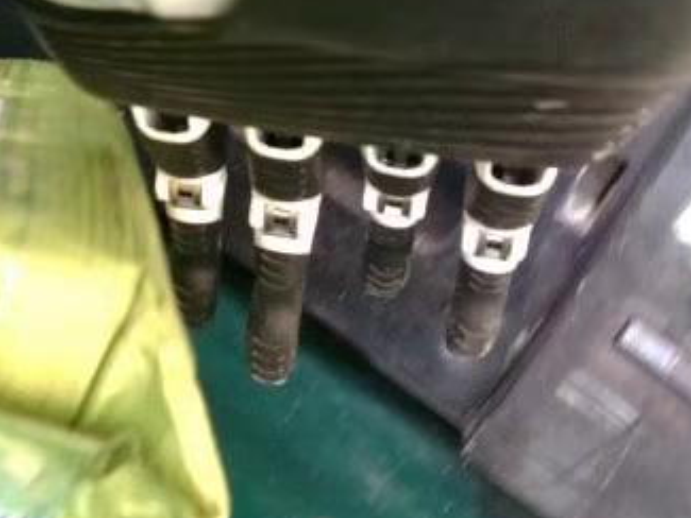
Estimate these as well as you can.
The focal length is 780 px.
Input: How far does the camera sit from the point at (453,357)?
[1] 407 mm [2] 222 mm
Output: 2
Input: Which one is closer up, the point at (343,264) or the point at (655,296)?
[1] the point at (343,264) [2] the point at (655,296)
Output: 2
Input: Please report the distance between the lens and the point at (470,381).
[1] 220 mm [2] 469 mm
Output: 1
